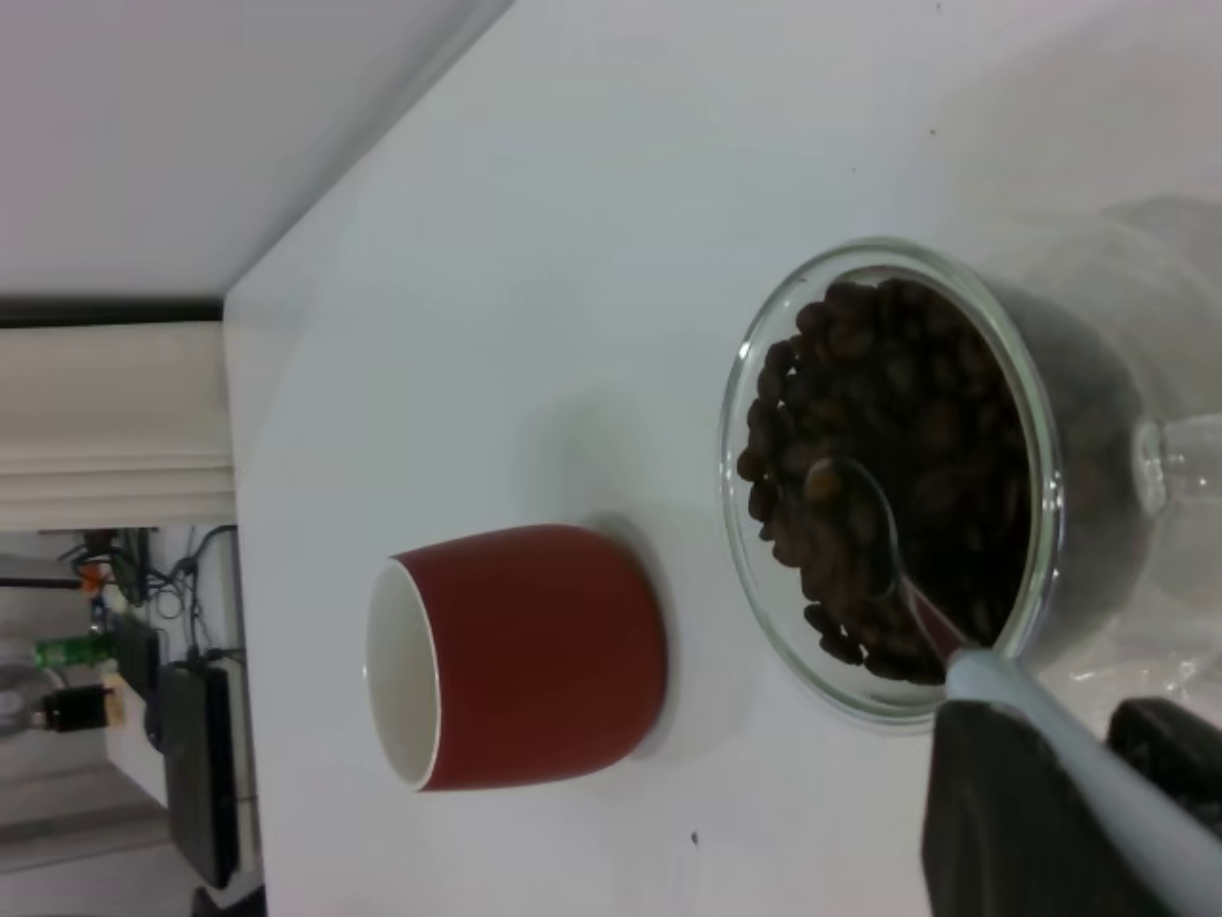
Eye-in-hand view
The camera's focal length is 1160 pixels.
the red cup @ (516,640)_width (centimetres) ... 11.1
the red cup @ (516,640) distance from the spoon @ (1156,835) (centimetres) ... 27.6
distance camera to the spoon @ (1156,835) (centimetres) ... 11.3
